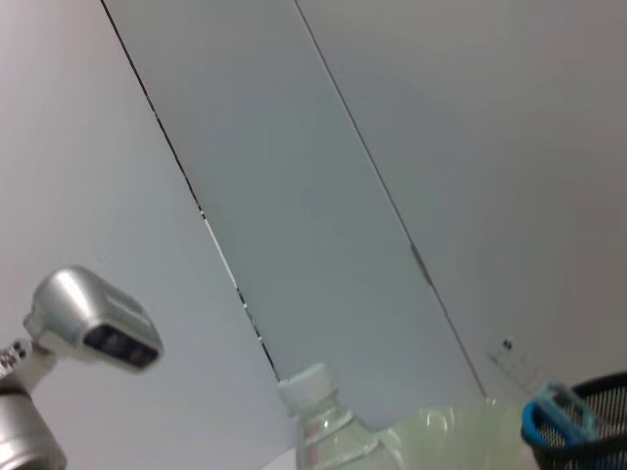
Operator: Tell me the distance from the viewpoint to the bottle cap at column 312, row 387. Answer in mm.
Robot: The bottle cap at column 312, row 387 sits 340 millimeters from the camera.
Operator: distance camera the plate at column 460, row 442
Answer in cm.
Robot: From the lens, the plate at column 460, row 442 is about 56.6 centimeters away.
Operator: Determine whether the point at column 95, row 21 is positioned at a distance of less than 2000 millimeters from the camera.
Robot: yes
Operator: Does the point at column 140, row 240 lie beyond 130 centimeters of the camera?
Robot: no
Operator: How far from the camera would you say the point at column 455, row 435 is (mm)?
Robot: From the viewpoint of this photo, the point at column 455, row 435 is 575 millimeters away.
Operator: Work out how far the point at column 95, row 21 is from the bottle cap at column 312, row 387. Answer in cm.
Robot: The 3D distance between the point at column 95, row 21 and the bottle cap at column 312, row 387 comes to 81.2 centimeters.
